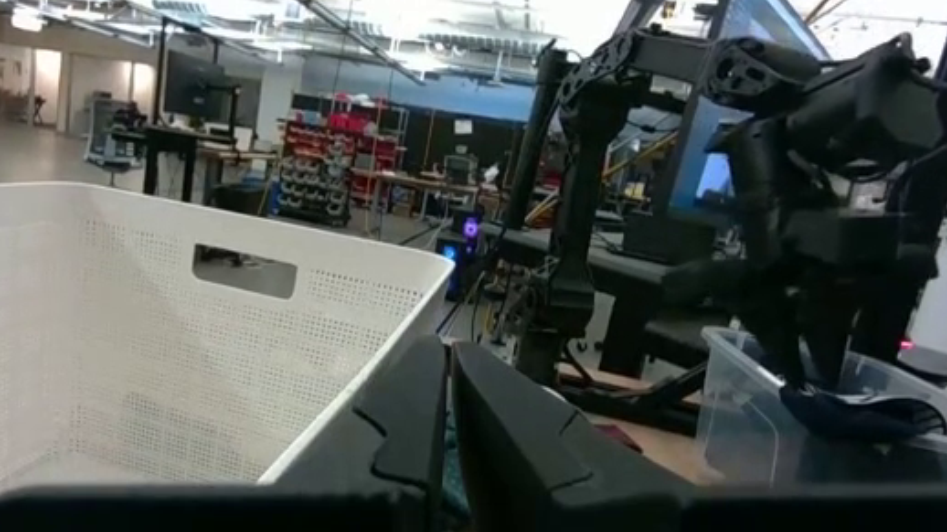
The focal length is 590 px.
How far off is the white perforated basket @ x=30, y=355 from whoever took this picture (cm)? roughly 40.2 cm
left/right distance from the fingertips to the white perforated basket @ x=30, y=355
In cm, please. 26.0 cm to the left
